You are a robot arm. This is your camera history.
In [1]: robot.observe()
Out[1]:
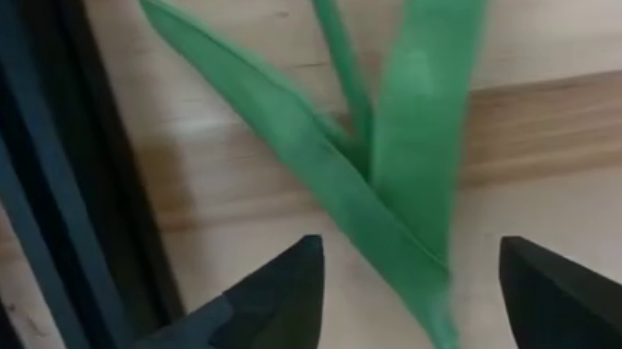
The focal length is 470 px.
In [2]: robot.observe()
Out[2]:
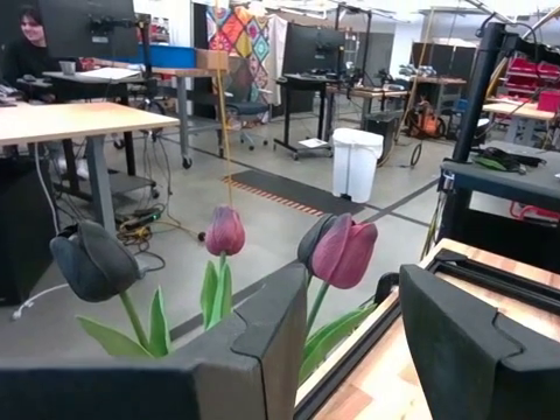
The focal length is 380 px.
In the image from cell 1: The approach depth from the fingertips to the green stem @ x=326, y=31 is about 1.1 cm.
